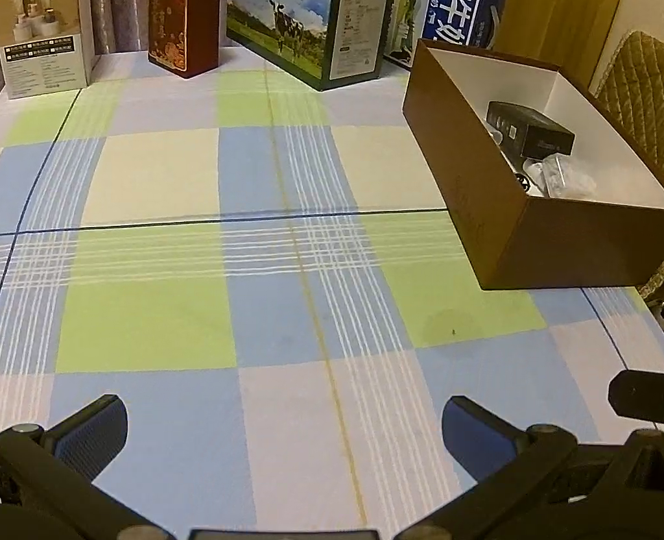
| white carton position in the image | (48, 36) |
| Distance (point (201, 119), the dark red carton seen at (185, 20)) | 163 mm |
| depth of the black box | 557 mm |
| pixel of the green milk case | (313, 10) |
